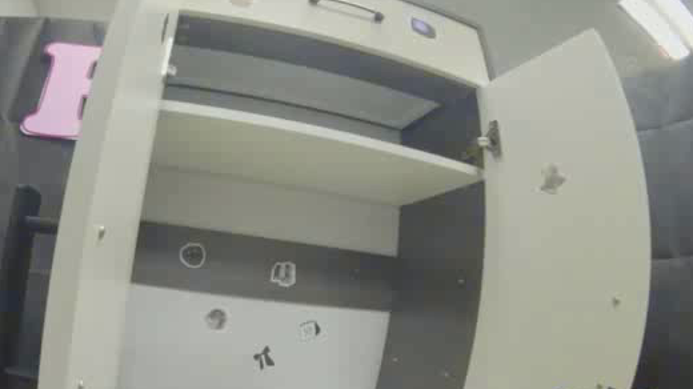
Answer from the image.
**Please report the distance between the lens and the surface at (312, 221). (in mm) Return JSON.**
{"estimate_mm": 824}

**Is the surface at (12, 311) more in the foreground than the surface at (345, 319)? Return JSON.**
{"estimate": true}

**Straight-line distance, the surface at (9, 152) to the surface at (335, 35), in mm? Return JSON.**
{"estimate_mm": 644}

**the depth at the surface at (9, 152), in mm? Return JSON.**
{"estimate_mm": 615}

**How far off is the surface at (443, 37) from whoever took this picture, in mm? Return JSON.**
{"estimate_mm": 733}

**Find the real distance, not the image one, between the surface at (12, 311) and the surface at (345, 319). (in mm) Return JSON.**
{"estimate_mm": 634}

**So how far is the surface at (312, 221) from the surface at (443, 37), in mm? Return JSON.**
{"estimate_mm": 475}

